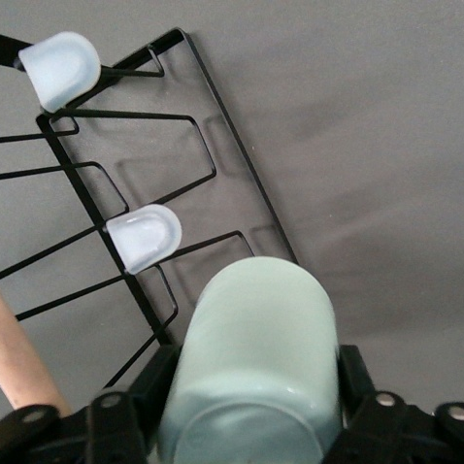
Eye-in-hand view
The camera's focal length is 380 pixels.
[request] Would a rightward swipe starting at the capped prong, as seen by the camera, head toward the cup?
[reply] Yes.
[request] If the screen darkens row by row starting at the bottom, which of the capped prong or the cup goes dark first?
[reply] The cup.
[request] If I tell someone standing where the camera is to look right of the capped prong to find the cup, is that correct advice?
[reply] Yes.
